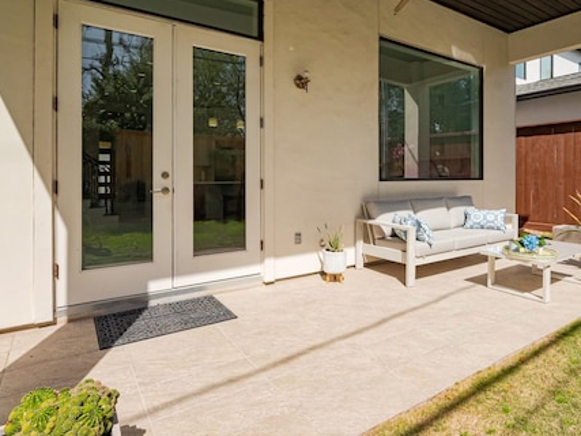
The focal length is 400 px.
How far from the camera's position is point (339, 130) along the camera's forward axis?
4.88m

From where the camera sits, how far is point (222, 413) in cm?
213

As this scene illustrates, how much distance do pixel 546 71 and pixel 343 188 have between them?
1196cm

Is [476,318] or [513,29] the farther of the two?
[513,29]

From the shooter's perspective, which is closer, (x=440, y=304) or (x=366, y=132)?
(x=440, y=304)

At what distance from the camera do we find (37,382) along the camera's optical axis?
8.29 ft

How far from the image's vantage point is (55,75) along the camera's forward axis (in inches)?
132

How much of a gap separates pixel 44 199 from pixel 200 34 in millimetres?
2049

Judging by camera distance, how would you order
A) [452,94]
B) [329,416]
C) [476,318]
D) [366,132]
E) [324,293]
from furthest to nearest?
[452,94], [366,132], [324,293], [476,318], [329,416]

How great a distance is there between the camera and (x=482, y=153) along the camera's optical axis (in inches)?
257

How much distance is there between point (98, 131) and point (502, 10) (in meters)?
5.93

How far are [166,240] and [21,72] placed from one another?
5.72 feet

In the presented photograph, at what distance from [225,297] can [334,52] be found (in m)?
3.11

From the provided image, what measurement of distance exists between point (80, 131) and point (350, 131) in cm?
293

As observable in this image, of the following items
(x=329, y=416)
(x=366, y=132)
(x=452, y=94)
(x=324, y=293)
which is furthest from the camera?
(x=452, y=94)

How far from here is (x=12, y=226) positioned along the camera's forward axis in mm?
3253

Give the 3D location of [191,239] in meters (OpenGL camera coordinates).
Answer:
(-0.96, -0.20, -4.05)

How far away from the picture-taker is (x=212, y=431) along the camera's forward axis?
199cm

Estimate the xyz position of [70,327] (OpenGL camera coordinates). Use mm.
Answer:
(-1724, -858, -3377)

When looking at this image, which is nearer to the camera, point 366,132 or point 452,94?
point 366,132

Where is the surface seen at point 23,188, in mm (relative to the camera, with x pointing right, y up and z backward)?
(-2032, 232, -3263)

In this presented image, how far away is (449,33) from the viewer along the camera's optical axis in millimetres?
5950

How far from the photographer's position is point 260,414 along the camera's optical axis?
210 cm
